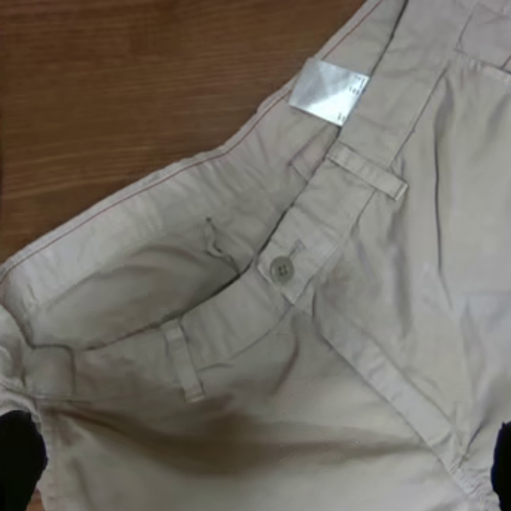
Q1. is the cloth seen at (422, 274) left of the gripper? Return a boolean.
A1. false

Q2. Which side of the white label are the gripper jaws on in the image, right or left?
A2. left

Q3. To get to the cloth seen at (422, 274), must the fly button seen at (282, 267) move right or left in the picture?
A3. right

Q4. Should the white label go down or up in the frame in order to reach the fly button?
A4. down

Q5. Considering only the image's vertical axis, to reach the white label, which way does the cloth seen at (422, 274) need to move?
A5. up

